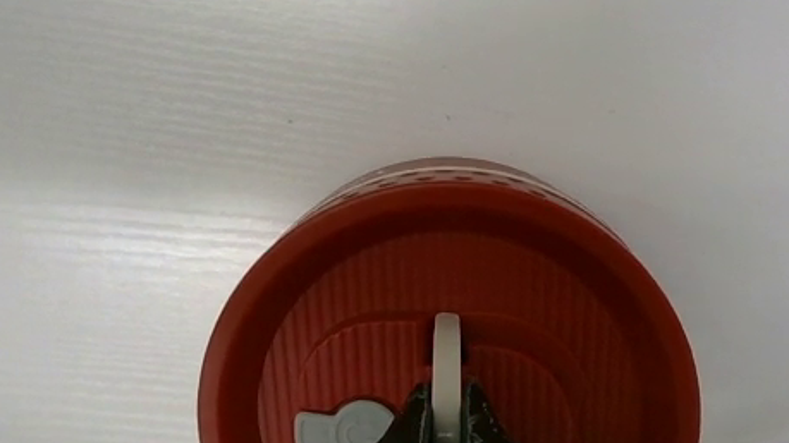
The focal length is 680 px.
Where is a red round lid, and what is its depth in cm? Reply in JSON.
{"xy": [578, 354], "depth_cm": 16.0}
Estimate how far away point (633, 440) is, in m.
0.167
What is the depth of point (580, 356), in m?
0.160
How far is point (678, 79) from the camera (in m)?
0.193
